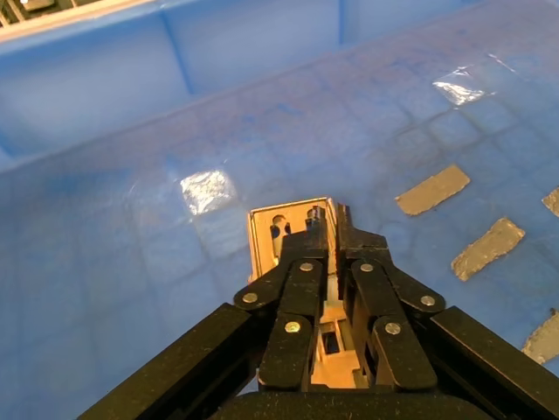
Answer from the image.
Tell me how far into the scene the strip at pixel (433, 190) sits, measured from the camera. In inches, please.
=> 9 inches.
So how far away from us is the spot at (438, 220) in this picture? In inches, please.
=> 8 inches.
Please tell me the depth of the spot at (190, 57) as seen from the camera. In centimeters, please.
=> 28 centimeters.
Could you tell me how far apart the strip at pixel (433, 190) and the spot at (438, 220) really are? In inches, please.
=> 1 inch.
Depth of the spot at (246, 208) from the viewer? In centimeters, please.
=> 24 centimeters.
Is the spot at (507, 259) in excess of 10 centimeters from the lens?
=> Yes.
